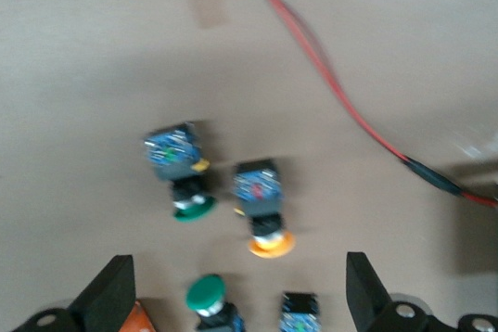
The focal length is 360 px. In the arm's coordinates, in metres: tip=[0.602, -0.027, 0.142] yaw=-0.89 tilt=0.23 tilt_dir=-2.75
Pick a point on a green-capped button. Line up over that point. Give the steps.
Green-capped button: at (211, 302)
Spot straight below the gripper: (264, 143)
Offset right in the image: about -0.048 m
Offset up in the image: about -0.141 m
Image right, in the arm's axes = (cos(yaw), sin(yaw)) = (cos(-0.89), sin(-0.89)) = (0.629, -0.777)
Image up, in the arm's axes = (-sin(yaw), cos(yaw)) = (0.777, 0.629)
Move = offset right * image right + offset up * image up = -0.048 * (0.629, -0.777) + (-0.141) * (0.777, 0.629) = (-0.140, -0.051) m
New position = tip + move = (0.602, -0.027) + (-0.140, -0.051) = (0.462, -0.078) m
Length of the move = sqrt((-0.140)^2 + (-0.051)^2) = 0.149 m
Lined up before moving (within 0.02 m)? 0.149 >= 0.02, so no
